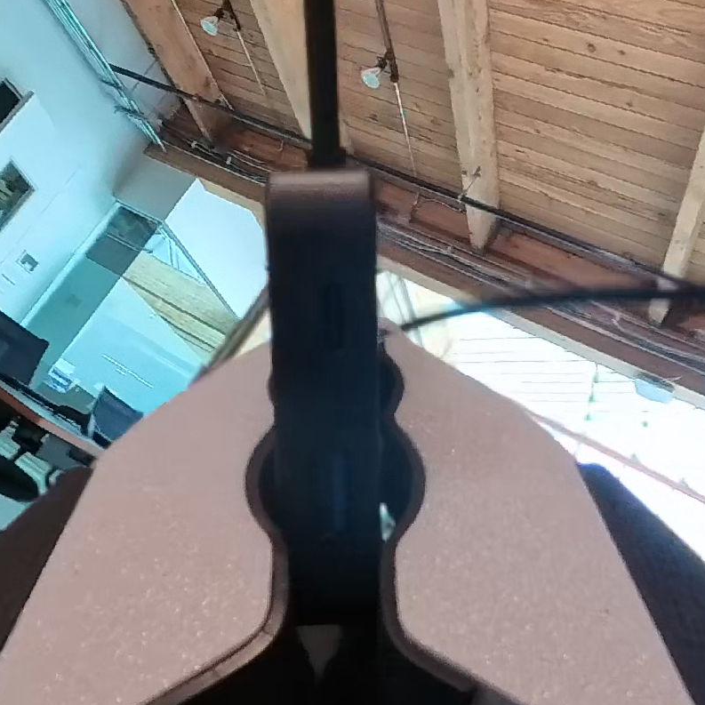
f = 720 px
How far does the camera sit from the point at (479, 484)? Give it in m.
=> ~0.09 metres
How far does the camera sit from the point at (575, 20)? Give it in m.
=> ~3.40 metres
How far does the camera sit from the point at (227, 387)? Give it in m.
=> ~0.11 metres
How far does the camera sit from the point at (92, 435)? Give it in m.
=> ~3.11 metres
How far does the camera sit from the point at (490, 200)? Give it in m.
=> ~4.85 metres
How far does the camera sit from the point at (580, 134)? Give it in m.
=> ~3.99 metres
